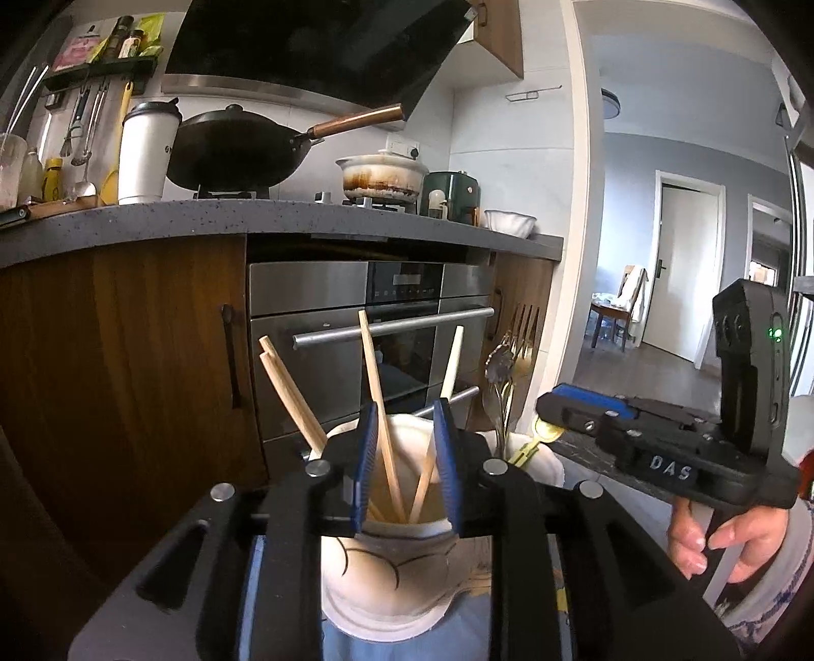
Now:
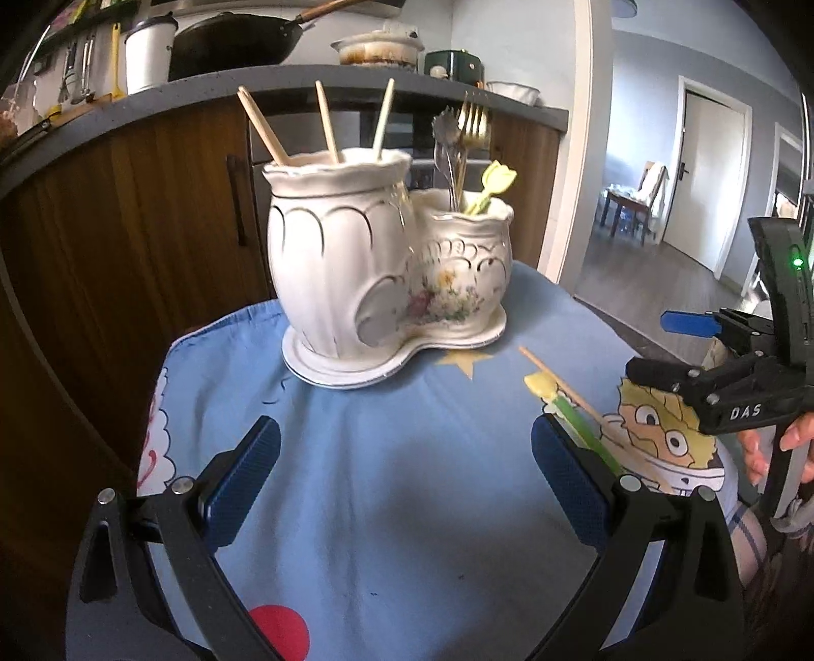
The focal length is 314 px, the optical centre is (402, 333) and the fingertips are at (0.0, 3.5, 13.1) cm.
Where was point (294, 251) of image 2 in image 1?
[358, 579]
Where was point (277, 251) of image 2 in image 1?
[336, 573]
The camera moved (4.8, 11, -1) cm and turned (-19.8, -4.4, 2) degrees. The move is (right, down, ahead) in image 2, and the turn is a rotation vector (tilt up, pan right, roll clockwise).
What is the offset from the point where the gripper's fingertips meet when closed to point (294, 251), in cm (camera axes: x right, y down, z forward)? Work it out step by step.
Match in image 1: (358, 579)
Lens distortion: too large to triangulate
Estimated depth ≈ 15.0 cm
Right of the camera ≈ -5.5 cm
Down from the camera ≈ -4.2 cm
Offset = (right, down, depth) − fingertips = (-5.5, -4.2, 15.0) − (0.0, 3.5, 13.1) = (-5.5, -7.7, 1.9) cm
Would the fingertips close on that exact spot? no
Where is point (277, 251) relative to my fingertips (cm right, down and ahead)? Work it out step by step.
Match in image 1: (336, 573)
Lens distortion: too large to triangulate
Estimated depth ≈ 15.6 cm
Right of the camera ≈ -6.8 cm
Down from the camera ≈ -4.4 cm
Offset = (right, down, depth) − fingertips = (-6.8, -4.4, 15.6) − (0.0, 3.5, 13.1) = (-6.8, -7.9, 2.5) cm
Would the fingertips close on that exact spot? no
